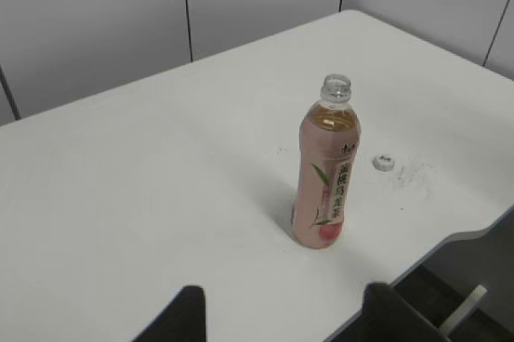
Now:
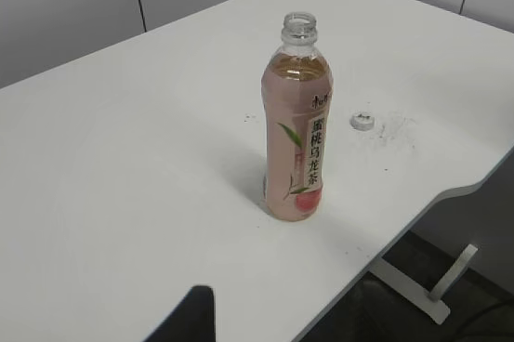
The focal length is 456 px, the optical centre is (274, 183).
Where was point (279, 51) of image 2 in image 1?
[317, 103]
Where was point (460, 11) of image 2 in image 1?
[484, 63]
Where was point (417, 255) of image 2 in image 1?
[428, 290]
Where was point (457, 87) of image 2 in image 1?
[474, 138]
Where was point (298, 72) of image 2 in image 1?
[333, 122]
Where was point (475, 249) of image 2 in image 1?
[485, 290]
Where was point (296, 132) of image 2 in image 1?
[326, 173]
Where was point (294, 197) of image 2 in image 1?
[318, 227]
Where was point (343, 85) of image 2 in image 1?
[369, 128]
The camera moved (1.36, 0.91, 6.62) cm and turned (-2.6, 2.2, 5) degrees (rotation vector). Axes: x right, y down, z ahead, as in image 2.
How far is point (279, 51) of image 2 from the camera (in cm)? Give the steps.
Match in image 1: (317, 103)
Lens distortion: small
Without the rotation = (317, 103) rotated by (2.6, -2.2, -5) degrees = (292, 79)
Disparity in y = 79 − 51 = 28 px
Pixels from centre = 79 − 183 = -104 px
Depth = (focal length × move down − pixels from centre × move ahead) / disparity = (456 × 0.91 − (-104) × 6.62) / 28 = (414.96 − (-688.48)) / 28 = 1103.44 / 28 = 39.4 cm
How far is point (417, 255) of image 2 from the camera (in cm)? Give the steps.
Match in image 1: (428, 290)
Lens distortion: small
Without the rotation = (428, 290) rotated by (2.6, -2.2, -5) degrees = (415, 255)
Disparity in x = 415 − 417 = -2 px, too small to triangulate
Estimated depth ≈ 128.3 cm
